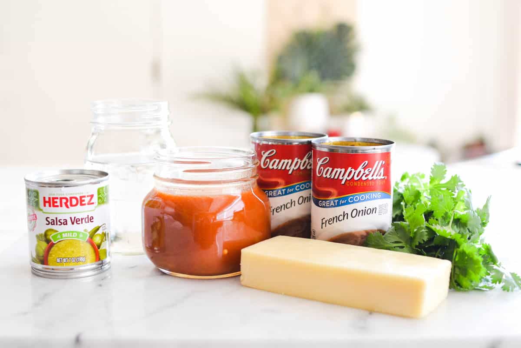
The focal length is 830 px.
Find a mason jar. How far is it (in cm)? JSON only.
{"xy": [127, 159], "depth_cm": 73.0}
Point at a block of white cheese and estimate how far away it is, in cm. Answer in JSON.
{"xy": [347, 275], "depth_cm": 57.4}
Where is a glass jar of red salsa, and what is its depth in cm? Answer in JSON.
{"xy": [203, 211], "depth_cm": 61.0}
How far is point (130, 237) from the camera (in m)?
0.71
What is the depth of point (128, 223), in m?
0.72
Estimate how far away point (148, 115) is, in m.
0.70
